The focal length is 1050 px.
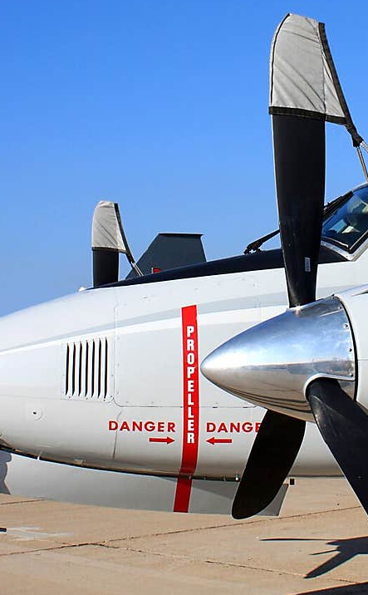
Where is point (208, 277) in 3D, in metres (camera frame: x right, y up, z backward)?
(0.18, 0.15, -7.81)

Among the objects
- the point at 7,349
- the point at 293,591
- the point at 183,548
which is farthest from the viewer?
the point at 183,548

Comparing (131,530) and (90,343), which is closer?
(90,343)

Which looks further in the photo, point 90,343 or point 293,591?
point 293,591

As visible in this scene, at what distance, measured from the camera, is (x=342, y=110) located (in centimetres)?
647

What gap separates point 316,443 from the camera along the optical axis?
25.3 feet

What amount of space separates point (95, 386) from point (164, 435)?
606 millimetres

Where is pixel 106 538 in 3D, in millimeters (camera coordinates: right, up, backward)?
(-856, -2698, -12300)

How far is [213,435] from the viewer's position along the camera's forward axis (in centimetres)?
771

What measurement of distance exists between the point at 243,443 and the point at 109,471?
3.32 ft

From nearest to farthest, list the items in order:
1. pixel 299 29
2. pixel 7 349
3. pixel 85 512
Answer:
pixel 299 29 < pixel 7 349 < pixel 85 512

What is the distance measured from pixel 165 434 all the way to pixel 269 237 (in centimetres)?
201

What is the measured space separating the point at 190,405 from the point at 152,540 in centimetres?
489

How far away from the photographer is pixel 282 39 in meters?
6.18

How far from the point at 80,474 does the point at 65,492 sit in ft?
0.56

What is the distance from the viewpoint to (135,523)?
13457 mm

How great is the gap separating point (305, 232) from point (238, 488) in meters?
1.88

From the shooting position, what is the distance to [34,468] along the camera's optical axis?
25.4 feet

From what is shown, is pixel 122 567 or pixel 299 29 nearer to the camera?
pixel 299 29

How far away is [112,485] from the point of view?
7970 millimetres

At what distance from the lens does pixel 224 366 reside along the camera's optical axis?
20.7 feet

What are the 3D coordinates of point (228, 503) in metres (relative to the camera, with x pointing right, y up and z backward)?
(0.34, -1.53, -8.10)

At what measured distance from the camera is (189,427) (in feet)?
25.1
